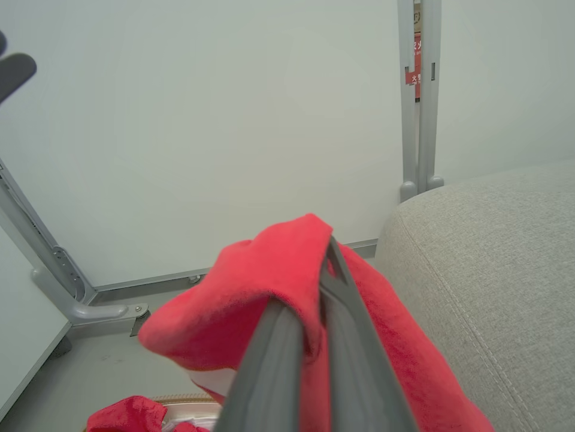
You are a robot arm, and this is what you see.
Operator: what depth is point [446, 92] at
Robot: 62.5 cm.
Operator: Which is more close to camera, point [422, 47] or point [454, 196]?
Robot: Point [454, 196].
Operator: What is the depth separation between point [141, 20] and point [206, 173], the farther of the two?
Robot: 16.0 cm.
